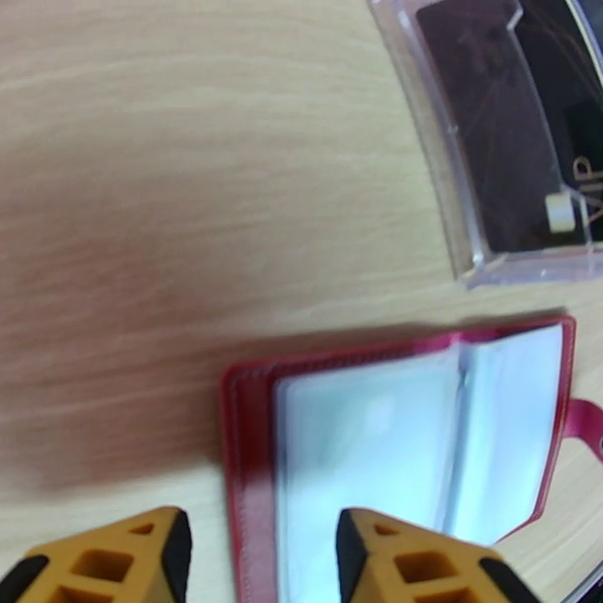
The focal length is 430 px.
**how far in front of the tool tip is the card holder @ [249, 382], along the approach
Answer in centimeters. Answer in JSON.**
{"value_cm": 3.2}

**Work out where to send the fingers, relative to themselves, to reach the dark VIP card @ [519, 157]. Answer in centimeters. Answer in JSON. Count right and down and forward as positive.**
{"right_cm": 7.6, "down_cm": -8.0, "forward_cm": 5.2}

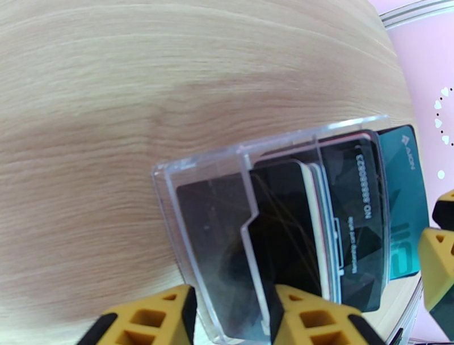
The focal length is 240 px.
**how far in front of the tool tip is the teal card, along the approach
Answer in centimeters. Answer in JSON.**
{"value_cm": 2.0}

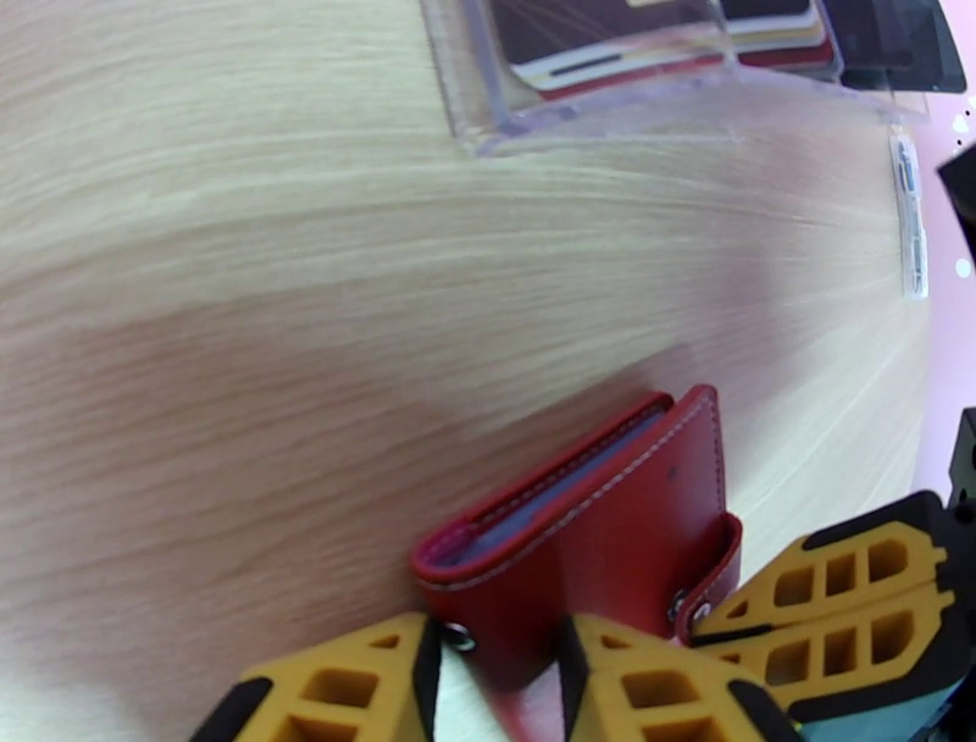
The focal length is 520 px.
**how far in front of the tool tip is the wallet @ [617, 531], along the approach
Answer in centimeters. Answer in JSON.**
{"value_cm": 1.3}

